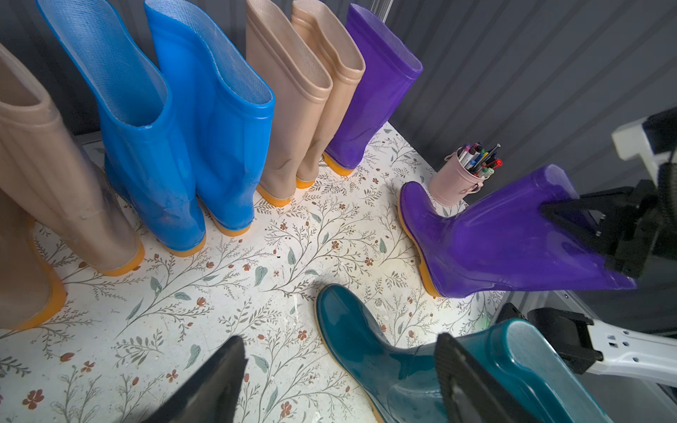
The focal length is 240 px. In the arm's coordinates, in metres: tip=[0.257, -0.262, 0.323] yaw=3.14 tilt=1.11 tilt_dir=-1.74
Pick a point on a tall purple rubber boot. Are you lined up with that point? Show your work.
Tall purple rubber boot: at (494, 247)
Spot straight below the gripper: (272, 376)
Gap right in the picture ≈ 0.306 m
Gap up in the picture ≈ 0.156 m
Picture right, in the arm's axes = (cos(yaw), sin(yaw)) = (cos(3.14), sin(3.14)) = (-1.000, 0.002)
Picture up, in the arm's axes = (-sin(yaw), cos(yaw)) = (-0.002, -1.000)
Move = gap right × picture right + gap up × picture up = 0.306 × (-1.000, 0.002) + 0.156 × (-0.002, -1.000) = (-0.306, -0.155) m
Target = tip + move = (0.257, -0.262) + (-0.306, -0.155) = (-0.049, -0.417) m
Distance to move = √((-0.306)² + (-0.155)²) = 0.343 m
Lined up (within 0.02 m)? 0.343 ≥ 0.02, so no
